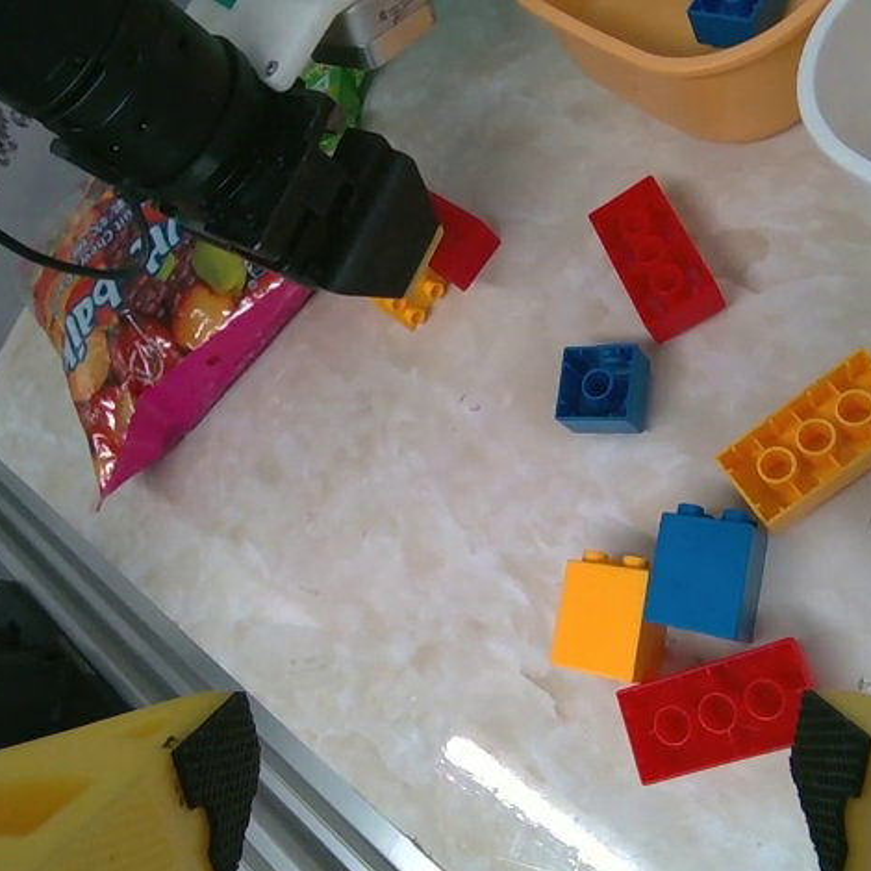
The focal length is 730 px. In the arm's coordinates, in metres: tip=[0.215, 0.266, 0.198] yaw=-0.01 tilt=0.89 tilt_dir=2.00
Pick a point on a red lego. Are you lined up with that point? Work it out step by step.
Red lego: at (727, 712)
Going straight down, the gripper lands at: (765, 713)
Gap right in the picture ≈ -0.012 m
Gap up in the picture ≈ 0.001 m
Picture right, in the arm's axes = (cos(yaw), sin(yaw)) = (cos(-0.01), sin(-0.01)) = (1.000, -0.010)
Picture up, in the arm's axes = (-sin(yaw), cos(yaw)) = (0.010, 1.000)
Move = gap right × picture right + gap up × picture up = -0.012 × (1.000, -0.010) + 0.001 × (0.010, 1.000) = (-0.012, 0.001) m
Target = tip + move = (0.215, 0.266) + (-0.012, 0.001) = (0.203, 0.267) m
Length of the move = √((-0.012)² + 0.001²) = 0.012 m
Lined up (within 0.02 m)? 0.012 < 0.02, so yes
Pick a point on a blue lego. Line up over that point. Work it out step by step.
Blue lego: at (710, 560)
Going straight down, the gripper lands at: (765, 713)
Gap right in the picture ≈ -0.010 m
Gap up in the picture ≈ 0.049 m
Picture right, in the arm's axes = (cos(yaw), sin(yaw)) = (cos(-0.01), sin(-0.01)) = (1.000, -0.010)
Picture up, in the arm's axes = (-sin(yaw), cos(yaw)) = (0.010, 1.000)
Move = gap right × picture right + gap up × picture up = -0.010 × (1.000, -0.010) + 0.049 × (0.010, 1.000) = (-0.010, 0.049) m
Target = tip + move = (0.215, 0.266) + (-0.010, 0.049) = (0.205, 0.315) m
Length of the move = √((-0.010)² + 0.049²) = 0.050 m
Already lined up (within 0.02 m)? 0.050 ≥ 0.02, so no
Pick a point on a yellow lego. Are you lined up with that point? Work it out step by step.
Yellow lego: at (858, 416)
Going straight down, the gripper lands at: (765, 713)
Gap right in the picture ≈ 0.041 m
Gap up in the picture ≈ 0.096 m
Picture right, in the arm's axes = (cos(yaw), sin(yaw)) = (cos(-0.01), sin(-0.01)) = (1.000, -0.010)
Picture up, in the arm's axes = (-sin(yaw), cos(yaw)) = (0.010, 1.000)
Move = gap right × picture right + gap up × picture up = 0.041 × (1.000, -0.010) + 0.096 × (0.010, 1.000) = (0.042, 0.096) m
Target = tip + move = (0.215, 0.266) + (0.042, 0.096) = (0.257, 0.362) m
Length of the move = √(0.042² + 0.096²) = 0.105 m
Lined up (within 0.02 m)? 0.105 ≥ 0.02, so no
